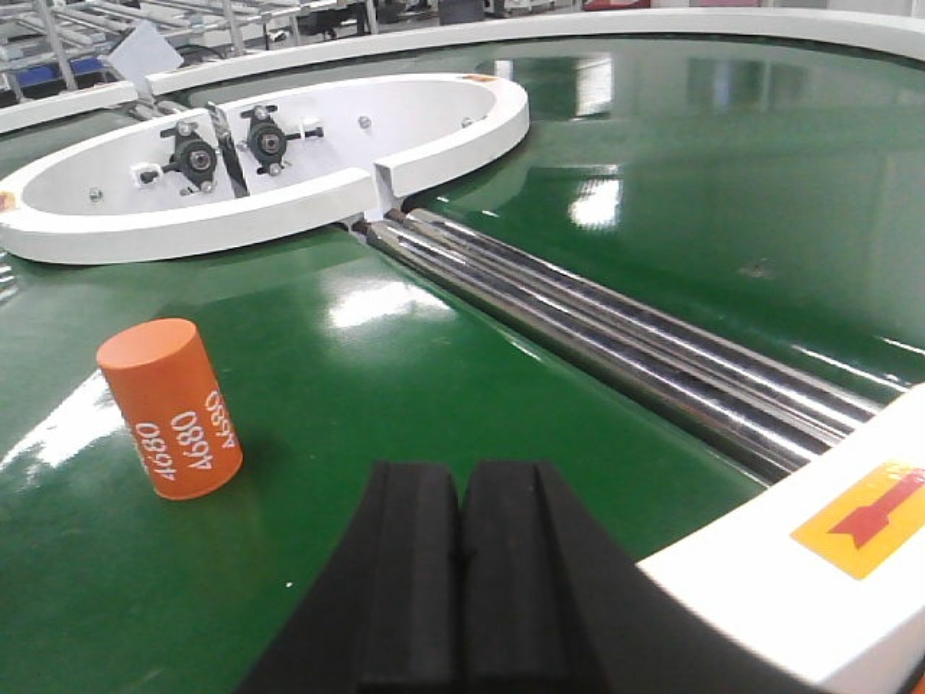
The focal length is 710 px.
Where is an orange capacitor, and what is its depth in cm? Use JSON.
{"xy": [155, 365], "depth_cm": 31.3}
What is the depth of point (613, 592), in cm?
8.2
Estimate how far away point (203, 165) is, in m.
1.04
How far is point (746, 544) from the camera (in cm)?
22.2
